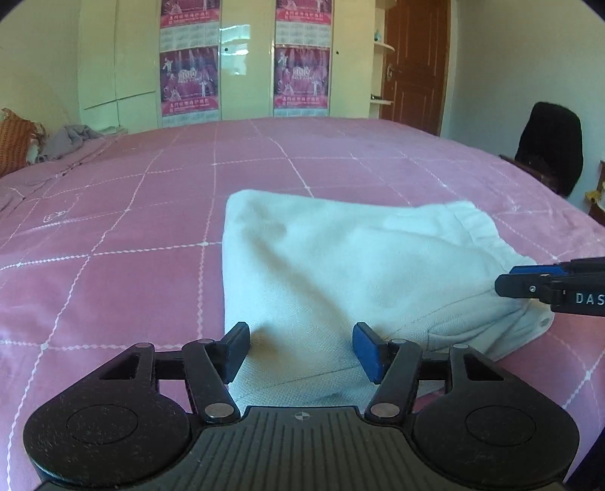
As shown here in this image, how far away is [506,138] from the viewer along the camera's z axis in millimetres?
1891

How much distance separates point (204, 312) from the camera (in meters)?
0.222

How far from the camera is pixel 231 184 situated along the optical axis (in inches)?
18.08

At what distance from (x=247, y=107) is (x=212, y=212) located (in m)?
1.652

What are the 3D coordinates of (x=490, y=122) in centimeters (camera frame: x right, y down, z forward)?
(178.0, -133.3, 201.1)

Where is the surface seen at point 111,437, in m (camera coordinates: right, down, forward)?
(-0.043, 0.039, 0.043)

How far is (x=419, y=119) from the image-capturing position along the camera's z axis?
8.306 ft

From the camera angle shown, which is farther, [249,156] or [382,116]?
[382,116]

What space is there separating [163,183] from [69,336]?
1.210 ft

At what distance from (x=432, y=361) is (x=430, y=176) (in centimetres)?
56.6

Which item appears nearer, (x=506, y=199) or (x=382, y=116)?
(x=506, y=199)

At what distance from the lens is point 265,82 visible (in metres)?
1.604

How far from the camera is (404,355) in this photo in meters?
0.092

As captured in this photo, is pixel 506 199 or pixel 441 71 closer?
pixel 506 199

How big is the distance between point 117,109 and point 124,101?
0.076 m

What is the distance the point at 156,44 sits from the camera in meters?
1.208

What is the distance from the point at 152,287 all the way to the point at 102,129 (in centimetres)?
186.3

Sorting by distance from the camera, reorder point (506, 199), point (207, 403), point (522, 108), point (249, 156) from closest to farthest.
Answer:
point (207, 403)
point (506, 199)
point (249, 156)
point (522, 108)

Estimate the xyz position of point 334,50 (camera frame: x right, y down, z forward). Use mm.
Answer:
(218, -1493, 1571)

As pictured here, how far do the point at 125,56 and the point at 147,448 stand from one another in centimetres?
209.8

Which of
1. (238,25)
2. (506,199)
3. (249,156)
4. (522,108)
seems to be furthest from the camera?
(522,108)

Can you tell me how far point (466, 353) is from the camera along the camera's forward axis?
0.085 meters

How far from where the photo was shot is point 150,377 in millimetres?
71
